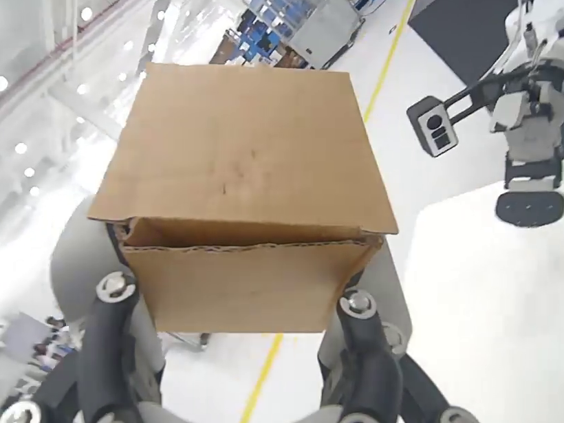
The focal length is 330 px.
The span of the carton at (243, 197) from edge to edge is 85 millimetres.
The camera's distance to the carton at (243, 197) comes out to 94 millimetres.
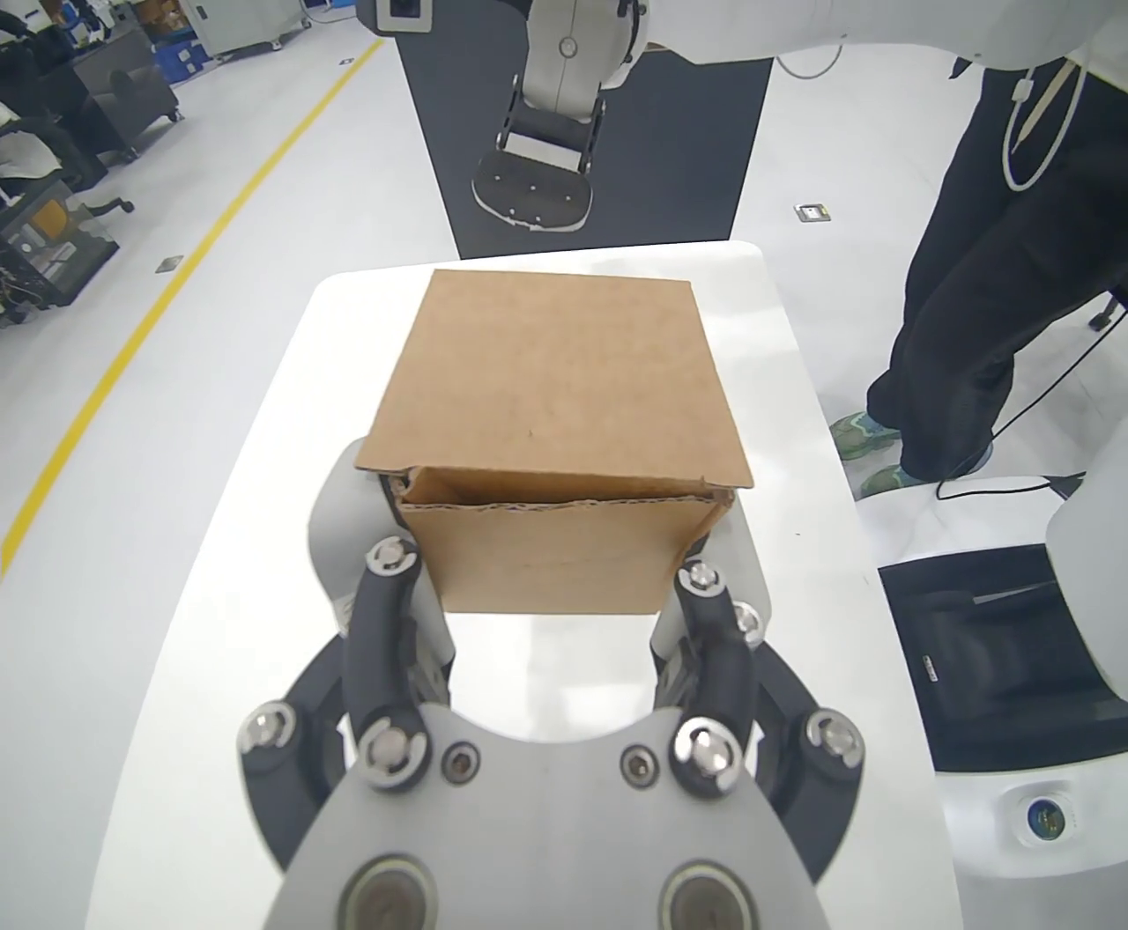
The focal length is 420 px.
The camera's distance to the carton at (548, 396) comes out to 100 millimetres.
